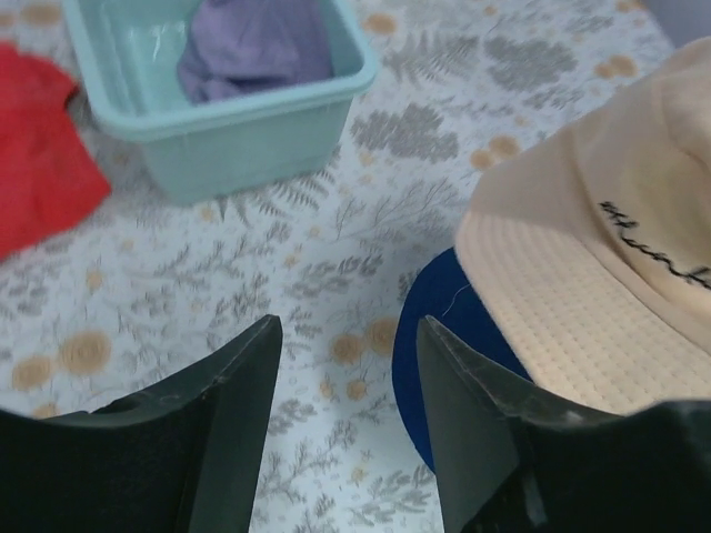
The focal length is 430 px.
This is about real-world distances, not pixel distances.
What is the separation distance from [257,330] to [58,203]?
1.188 ft

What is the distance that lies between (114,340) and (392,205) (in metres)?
0.297

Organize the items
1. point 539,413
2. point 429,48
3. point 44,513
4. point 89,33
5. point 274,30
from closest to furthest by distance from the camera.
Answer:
1. point 44,513
2. point 539,413
3. point 89,33
4. point 274,30
5. point 429,48

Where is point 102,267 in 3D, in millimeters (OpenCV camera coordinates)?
(-234, -5, 391)

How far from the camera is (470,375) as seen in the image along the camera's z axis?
94 millimetres

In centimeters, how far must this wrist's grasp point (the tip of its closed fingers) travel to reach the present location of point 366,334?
26.4

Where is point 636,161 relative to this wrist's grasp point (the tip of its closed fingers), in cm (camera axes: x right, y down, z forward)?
(12.1, -6.5, 3.1)

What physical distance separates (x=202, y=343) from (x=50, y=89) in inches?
12.02

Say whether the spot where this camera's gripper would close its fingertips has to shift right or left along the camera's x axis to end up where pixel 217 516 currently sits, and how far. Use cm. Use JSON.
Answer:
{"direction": "left", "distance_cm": 2.4}

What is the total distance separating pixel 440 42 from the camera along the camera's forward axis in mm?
583

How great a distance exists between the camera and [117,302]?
1.251 feet

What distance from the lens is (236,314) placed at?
0.396 m

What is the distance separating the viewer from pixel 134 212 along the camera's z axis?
16.38 inches

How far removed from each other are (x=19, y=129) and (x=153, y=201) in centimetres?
13.6

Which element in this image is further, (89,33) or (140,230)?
(140,230)

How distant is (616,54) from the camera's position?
639 mm

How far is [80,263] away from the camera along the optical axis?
0.389 meters

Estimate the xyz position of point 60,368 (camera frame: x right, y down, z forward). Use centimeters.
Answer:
(-24.7, 7.9, 35.4)

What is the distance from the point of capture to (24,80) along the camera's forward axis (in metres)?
0.424

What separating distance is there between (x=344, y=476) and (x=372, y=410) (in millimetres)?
59

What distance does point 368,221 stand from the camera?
17.99 inches

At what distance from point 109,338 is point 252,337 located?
312 millimetres

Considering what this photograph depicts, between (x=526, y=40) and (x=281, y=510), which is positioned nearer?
(x=281, y=510)

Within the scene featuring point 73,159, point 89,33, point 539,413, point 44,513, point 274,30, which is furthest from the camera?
point 274,30

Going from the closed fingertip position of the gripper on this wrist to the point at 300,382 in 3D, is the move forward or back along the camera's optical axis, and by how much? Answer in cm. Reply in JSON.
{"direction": "forward", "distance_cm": 23.3}

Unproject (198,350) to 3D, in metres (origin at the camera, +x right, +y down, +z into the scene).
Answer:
(-0.141, 0.068, 0.378)

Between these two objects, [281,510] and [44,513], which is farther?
[281,510]
